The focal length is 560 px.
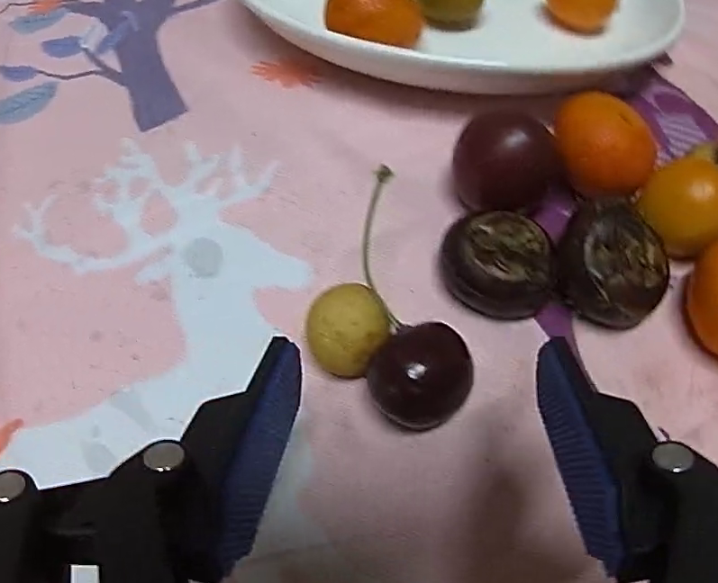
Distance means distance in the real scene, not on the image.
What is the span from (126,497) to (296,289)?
112 millimetres

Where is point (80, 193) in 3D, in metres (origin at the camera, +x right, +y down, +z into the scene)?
(-0.113, -0.035, 0.200)

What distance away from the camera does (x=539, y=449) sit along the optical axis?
0.15 m

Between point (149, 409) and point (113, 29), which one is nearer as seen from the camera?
point (149, 409)

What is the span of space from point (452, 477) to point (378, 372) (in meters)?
0.04

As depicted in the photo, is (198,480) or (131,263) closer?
(198,480)

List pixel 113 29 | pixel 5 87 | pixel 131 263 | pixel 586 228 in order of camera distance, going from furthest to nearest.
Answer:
pixel 113 29 > pixel 5 87 > pixel 131 263 > pixel 586 228

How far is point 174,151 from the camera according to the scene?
0.21 meters

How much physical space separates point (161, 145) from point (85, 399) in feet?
0.36

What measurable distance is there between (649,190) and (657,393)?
0.238 ft

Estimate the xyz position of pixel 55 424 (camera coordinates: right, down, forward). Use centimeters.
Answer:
(-9.4, 4.4, 15.0)

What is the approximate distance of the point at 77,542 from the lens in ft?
0.23

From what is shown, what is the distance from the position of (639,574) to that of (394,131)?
185 mm

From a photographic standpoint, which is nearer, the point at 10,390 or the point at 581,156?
the point at 10,390

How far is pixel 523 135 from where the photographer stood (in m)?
0.17

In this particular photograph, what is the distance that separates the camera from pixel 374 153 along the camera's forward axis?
209 mm

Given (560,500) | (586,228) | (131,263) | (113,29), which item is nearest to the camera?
(560,500)

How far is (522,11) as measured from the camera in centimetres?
26.5

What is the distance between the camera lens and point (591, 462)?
0.276 feet

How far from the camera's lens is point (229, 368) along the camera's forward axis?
0.16 m

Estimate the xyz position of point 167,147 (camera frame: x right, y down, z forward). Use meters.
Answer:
(-0.080, -0.057, 0.213)

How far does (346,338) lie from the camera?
0.15m

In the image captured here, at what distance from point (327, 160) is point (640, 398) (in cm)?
14.0
